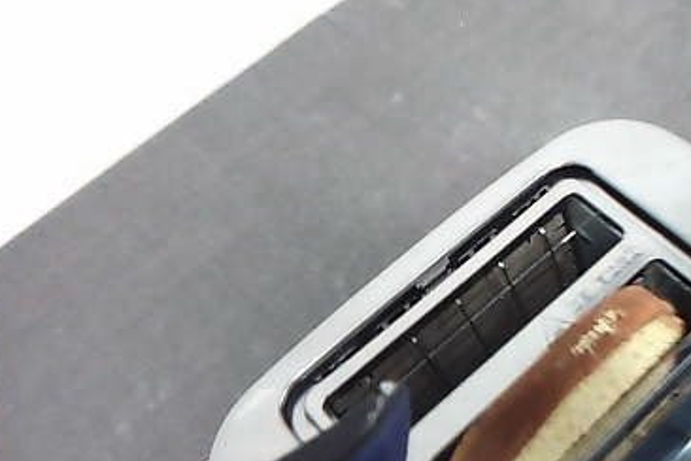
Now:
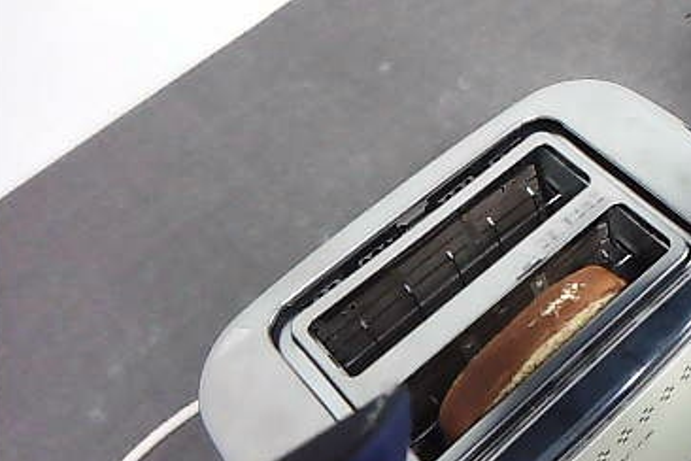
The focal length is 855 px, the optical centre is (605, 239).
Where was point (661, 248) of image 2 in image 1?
out of view
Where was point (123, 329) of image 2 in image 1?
[131, 383]
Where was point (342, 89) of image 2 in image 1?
[354, 122]
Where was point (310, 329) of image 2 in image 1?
[325, 405]
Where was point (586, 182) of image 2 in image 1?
[620, 234]
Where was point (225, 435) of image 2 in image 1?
out of view
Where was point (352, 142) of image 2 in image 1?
[365, 178]
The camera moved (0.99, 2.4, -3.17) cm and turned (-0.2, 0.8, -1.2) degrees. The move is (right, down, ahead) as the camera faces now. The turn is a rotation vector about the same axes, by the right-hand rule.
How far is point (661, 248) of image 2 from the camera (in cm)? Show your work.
Match in image 1: out of view, so can't triangulate
Depth by eye ≈ 38.7 cm
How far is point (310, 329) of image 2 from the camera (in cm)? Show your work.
Match in image 1: (325, 405)
Lens distortion: small
With the camera's turn undone = (325, 405) rotated by (0.2, -0.8, 1.2) degrees = (309, 397)
Shift in y = 397 - 329 = 68 px
Pixels from centre = 397 - 239 = 158 px
Depth = (focal length * move down - pixels from centre * move ahead) / shift = (855 * 2.4 - 158 * (-3.17)) / 68 = (2052 - (-500.86)) / 68 = 2552.86 / 68 = 37.5 cm
